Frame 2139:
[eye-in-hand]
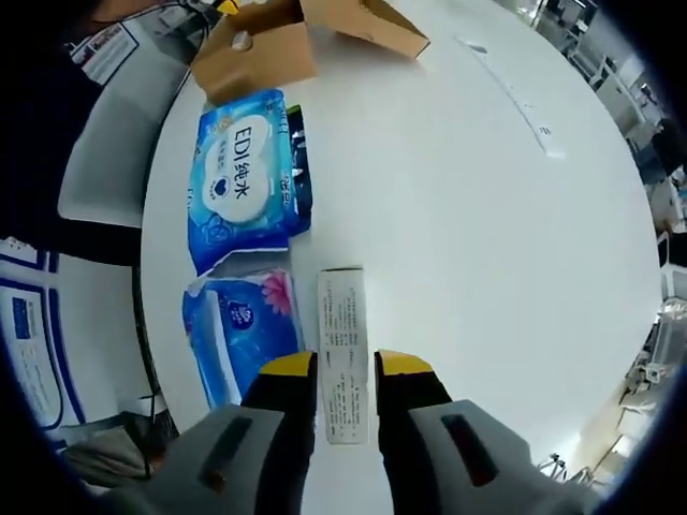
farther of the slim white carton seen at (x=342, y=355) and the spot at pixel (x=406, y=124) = the spot at pixel (x=406, y=124)
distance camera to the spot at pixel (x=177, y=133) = 25 centimeters
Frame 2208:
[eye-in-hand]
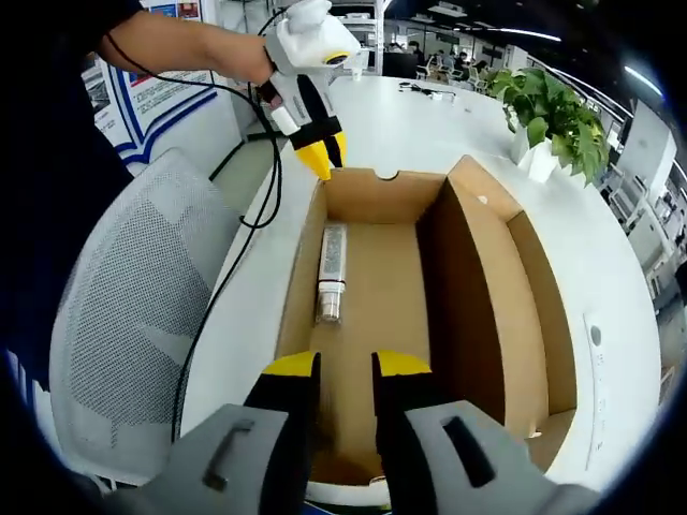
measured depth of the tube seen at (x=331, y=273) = 23 centimeters
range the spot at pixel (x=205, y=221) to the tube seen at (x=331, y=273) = 21 centimeters
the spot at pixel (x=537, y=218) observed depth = 33 centimeters
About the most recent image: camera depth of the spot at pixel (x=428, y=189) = 26 centimeters
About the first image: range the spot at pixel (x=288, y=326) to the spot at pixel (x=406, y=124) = 23 centimeters
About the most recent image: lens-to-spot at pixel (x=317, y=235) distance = 24 centimeters
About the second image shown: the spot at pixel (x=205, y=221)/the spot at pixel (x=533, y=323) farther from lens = the spot at pixel (x=205, y=221)
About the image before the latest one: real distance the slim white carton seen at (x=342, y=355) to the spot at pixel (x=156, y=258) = 26 centimeters
